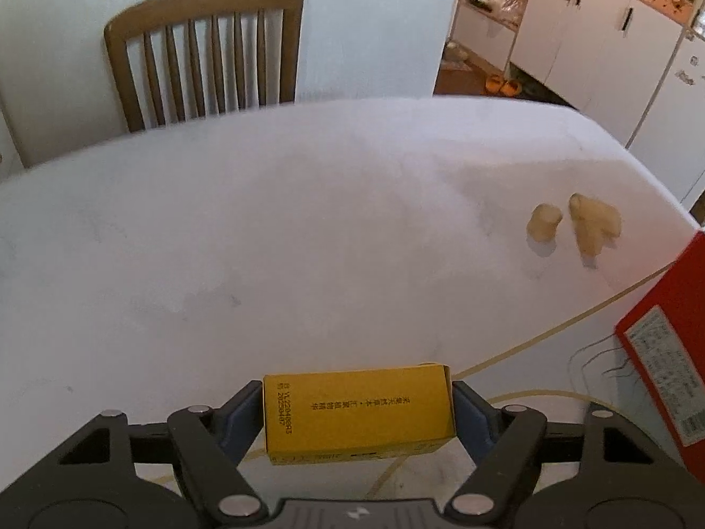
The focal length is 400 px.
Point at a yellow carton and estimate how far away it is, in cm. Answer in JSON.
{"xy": [357, 413], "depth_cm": 13.1}
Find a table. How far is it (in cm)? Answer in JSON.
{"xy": [254, 236], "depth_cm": 25.9}
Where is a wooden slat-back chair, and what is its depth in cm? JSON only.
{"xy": [208, 55], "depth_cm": 79.2}
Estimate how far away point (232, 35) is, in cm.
76.4
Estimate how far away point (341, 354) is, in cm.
21.8
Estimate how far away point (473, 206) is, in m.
0.305
